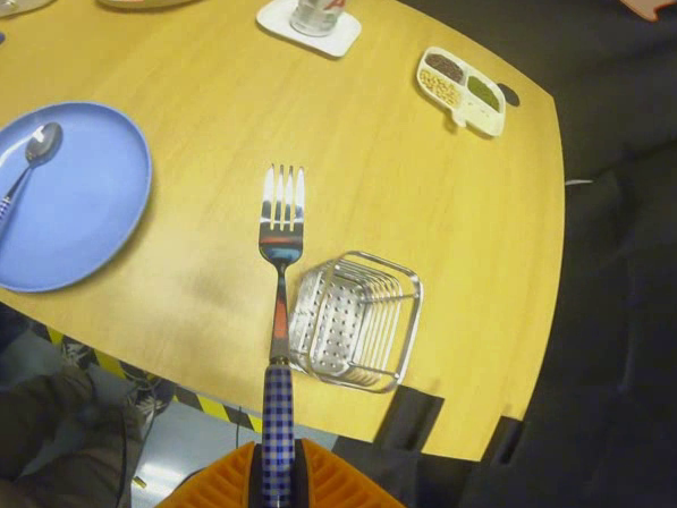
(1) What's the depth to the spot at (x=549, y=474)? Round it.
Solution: 40 cm
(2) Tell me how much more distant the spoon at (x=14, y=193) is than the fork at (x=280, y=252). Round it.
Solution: 7 cm
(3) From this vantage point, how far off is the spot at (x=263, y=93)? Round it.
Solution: 37 cm
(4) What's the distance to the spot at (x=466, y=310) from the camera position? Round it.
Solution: 39 cm
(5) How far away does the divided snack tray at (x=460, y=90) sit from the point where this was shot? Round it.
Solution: 48 cm
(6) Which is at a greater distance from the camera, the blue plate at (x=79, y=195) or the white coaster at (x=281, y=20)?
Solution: the white coaster
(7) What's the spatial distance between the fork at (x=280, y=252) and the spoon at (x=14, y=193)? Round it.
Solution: 29 cm
